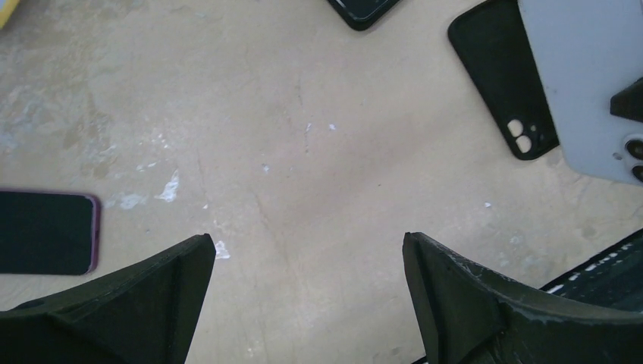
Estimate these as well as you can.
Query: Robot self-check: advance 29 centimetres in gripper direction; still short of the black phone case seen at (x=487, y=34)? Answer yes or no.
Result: No
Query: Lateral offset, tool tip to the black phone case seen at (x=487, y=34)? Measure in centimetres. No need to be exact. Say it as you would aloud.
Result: Sixteen centimetres to the right
